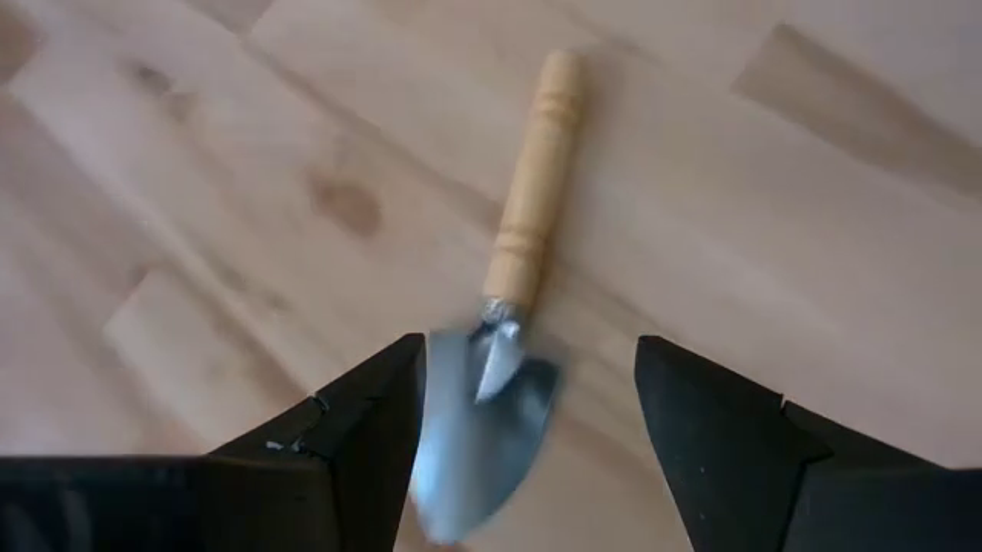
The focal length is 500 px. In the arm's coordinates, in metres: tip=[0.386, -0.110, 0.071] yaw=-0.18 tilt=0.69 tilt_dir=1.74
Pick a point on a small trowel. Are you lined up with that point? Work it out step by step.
Small trowel: at (499, 390)
Going straight down, the gripper lands at: (576, 389)
Error right in the image: about -0.027 m
Error up in the image: about -0.001 m
Image right, in the arm's axes = (cos(yaw), sin(yaw)) = (cos(-0.18), sin(-0.18)) = (0.984, -0.179)
Image up, in the arm's axes = (-sin(yaw), cos(yaw)) = (0.179, 0.984)
Move = error right * image right + error up * image up = -0.027 * (0.984, -0.179) + (-0.001) * (0.179, 0.984) = (-0.027, 0.004) m
Goal = tip + move = (0.386, -0.110) + (-0.027, 0.004) = (0.359, -0.106) m
Length of the move = sqrt((-0.027)^2 + 0.004^2) = 0.027 m
Lined up (within 0.02 m)? 0.027 >= 0.02, so no
